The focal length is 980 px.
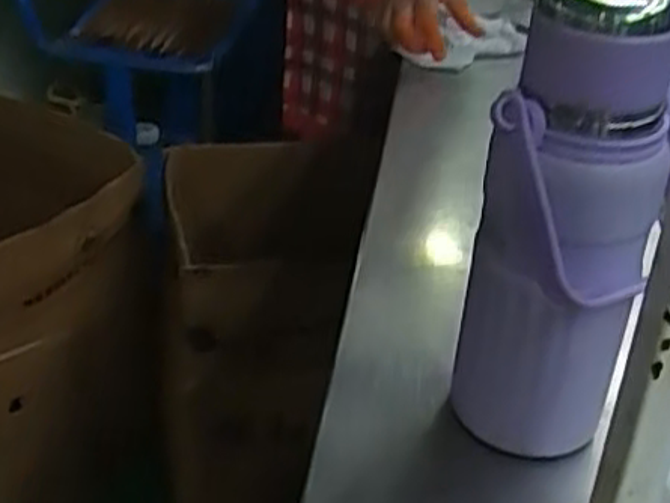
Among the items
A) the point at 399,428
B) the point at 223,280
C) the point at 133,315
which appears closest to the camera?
the point at 399,428

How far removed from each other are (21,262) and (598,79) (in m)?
0.853

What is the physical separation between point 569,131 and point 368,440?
22.9 cm

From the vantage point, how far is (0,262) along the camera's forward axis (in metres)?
1.132

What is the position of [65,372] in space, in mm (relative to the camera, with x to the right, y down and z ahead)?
(-358, 161, 1286)

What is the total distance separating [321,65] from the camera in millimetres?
1536

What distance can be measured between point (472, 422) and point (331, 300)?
0.465 m

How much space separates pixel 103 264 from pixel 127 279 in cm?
4.2

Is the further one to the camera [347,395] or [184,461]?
[184,461]

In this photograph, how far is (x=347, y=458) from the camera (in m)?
0.583

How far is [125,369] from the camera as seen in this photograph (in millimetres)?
1262

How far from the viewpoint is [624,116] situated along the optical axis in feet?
1.549

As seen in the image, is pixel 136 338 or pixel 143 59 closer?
pixel 136 338

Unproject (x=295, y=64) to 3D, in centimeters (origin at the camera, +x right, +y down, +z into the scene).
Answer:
(-6.2, -29.8, 155.8)

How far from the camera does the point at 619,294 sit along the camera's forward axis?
19.31 inches

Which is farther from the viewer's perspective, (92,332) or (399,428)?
(92,332)

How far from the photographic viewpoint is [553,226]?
1.617 feet

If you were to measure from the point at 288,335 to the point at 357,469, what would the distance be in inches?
21.32

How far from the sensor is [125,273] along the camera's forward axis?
118.9 cm

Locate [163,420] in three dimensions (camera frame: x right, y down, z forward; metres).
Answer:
(-0.225, 0.223, 1.280)

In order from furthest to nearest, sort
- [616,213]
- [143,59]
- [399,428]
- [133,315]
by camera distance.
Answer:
[143,59] → [133,315] → [399,428] → [616,213]

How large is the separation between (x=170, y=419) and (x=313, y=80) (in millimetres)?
636

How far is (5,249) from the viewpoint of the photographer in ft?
3.675
